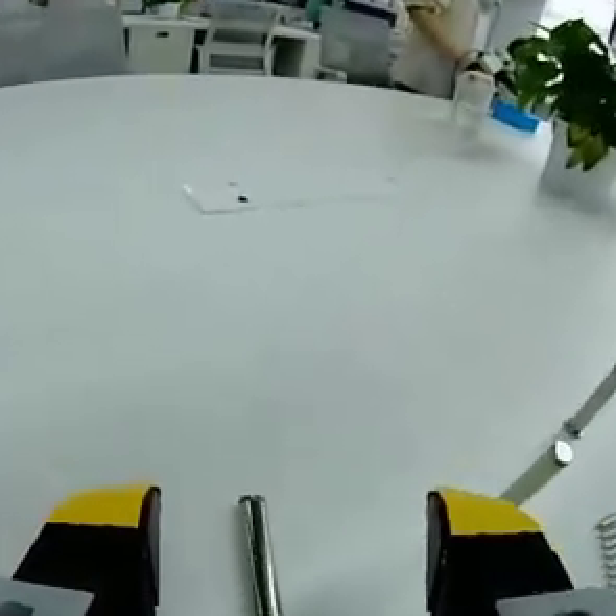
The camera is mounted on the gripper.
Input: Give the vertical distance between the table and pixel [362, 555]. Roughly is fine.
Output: 0 cm.
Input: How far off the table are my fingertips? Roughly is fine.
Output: 7 cm.
